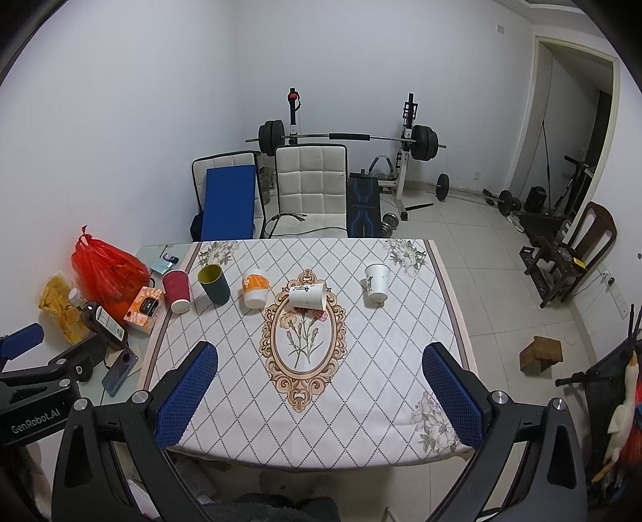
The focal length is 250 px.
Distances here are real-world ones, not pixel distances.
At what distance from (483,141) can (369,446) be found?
2.96 metres

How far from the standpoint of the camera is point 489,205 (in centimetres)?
243.9

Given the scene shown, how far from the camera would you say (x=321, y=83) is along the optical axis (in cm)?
176.6

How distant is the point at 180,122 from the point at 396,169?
200.7 centimetres

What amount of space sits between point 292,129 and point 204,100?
2.809 ft

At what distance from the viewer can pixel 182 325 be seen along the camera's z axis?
2.089 ft

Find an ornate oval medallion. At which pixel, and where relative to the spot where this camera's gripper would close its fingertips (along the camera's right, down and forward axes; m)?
(303, 335), offset (-0.041, 0.127, 0.489)

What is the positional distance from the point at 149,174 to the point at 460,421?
4.208 ft

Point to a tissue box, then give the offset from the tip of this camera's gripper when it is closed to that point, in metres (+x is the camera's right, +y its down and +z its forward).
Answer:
[145,310], offset (-0.521, 0.080, 0.475)

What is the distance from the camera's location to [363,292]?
27.84 inches

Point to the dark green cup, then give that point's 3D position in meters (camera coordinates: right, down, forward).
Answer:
(215,284), at (-0.276, 0.033, 0.618)

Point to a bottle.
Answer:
[102,321]

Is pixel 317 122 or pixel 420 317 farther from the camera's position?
pixel 317 122

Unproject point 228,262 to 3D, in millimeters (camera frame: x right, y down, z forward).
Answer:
(-308, -31, 803)

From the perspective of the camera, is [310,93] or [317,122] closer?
[310,93]

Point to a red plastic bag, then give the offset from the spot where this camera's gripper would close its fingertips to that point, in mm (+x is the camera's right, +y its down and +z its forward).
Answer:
(106, 273), offset (-666, -31, 435)

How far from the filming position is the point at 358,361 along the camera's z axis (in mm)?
567

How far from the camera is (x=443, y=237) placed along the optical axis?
6.550 ft

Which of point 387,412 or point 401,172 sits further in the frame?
point 401,172

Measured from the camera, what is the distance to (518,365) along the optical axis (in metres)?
1.15

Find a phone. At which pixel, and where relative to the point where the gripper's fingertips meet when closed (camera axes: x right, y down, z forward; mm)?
[120, 372], offset (-582, 257, 377)

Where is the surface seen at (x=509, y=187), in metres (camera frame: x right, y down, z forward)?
(2.400, -1.066, 2.300)

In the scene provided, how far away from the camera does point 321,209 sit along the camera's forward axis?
147.8 centimetres
